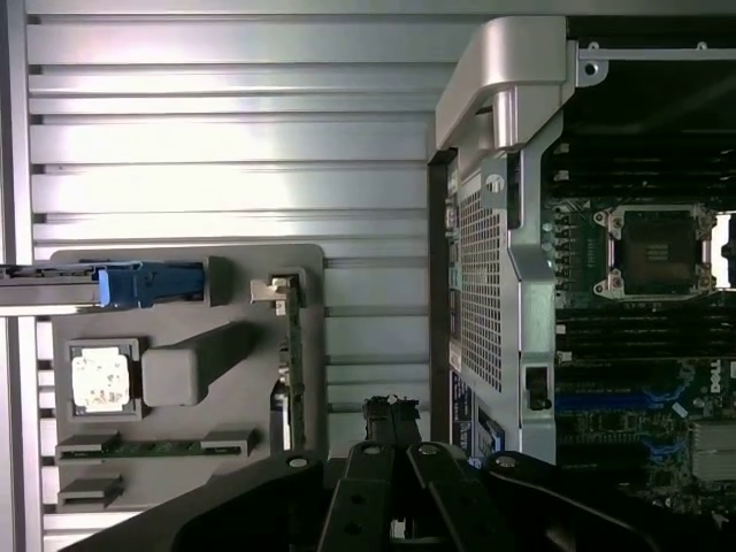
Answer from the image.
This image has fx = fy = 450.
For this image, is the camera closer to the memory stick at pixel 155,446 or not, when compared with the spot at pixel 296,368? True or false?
False.
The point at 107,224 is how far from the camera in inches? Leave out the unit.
14.4
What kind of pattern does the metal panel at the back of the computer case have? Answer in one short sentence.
It has a grid of many small holes, like a mesh.
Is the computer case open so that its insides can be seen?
Yes, it's open.
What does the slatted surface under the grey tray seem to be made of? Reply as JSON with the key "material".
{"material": "metal"}
